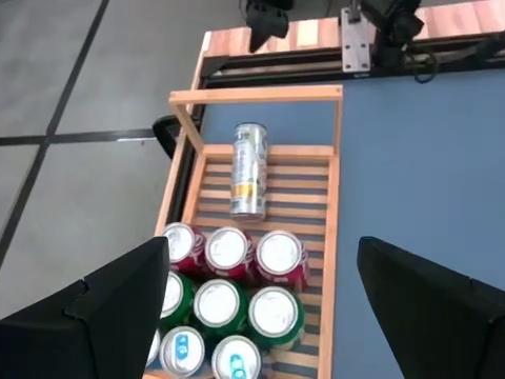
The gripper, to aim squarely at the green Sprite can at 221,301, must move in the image down.
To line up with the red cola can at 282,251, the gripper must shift right.
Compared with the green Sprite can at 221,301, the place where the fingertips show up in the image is higher.
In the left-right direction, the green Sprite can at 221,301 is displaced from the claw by 24 millimeters left.
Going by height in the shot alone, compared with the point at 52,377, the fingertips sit higher.
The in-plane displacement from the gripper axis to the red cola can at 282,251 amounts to 49 millimeters right and 149 millimeters down.
